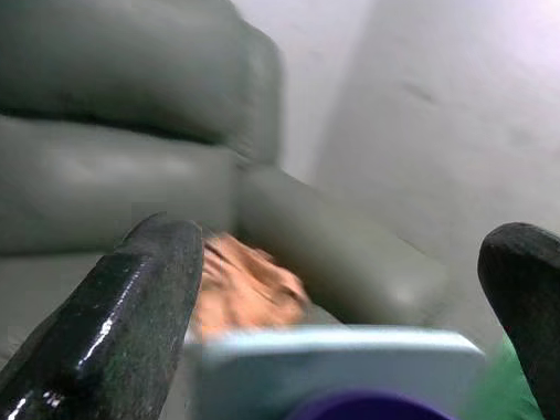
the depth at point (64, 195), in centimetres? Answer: 85 centimetres.
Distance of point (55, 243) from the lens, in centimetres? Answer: 86 centimetres.
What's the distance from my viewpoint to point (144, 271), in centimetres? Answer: 7 centimetres.
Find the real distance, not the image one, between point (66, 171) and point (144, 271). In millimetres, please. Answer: 871 millimetres.
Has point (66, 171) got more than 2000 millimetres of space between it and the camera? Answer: No.
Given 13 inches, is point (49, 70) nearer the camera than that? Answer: No.
